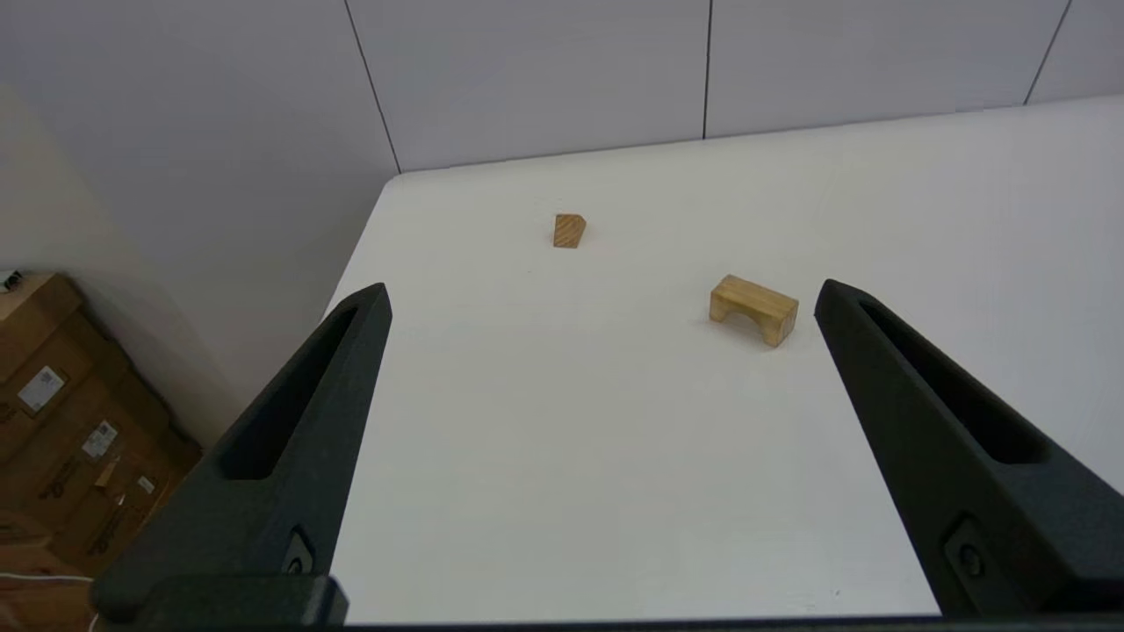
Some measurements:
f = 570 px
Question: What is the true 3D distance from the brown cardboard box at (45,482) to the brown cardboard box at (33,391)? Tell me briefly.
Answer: roughly 5.6 inches

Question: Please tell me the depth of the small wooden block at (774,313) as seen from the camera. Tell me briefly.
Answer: Roughly 16.8 inches.

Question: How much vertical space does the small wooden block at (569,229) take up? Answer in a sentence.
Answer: It's 0.6 inches tall.

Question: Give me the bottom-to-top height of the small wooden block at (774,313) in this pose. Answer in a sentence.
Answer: It's 1.2 inches tall.

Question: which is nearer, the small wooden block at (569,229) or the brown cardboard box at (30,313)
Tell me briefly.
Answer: Going with the small wooden block.

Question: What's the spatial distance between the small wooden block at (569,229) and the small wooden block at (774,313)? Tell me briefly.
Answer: Approximately 9.1 inches.

